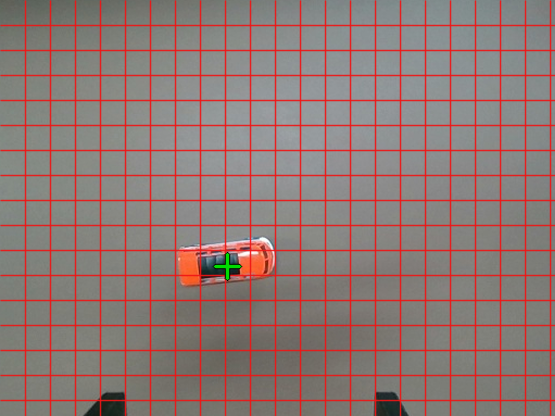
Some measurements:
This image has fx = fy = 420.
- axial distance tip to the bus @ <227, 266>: 35.7 centimeters
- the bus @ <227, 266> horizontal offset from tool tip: left: 5.3 centimeters
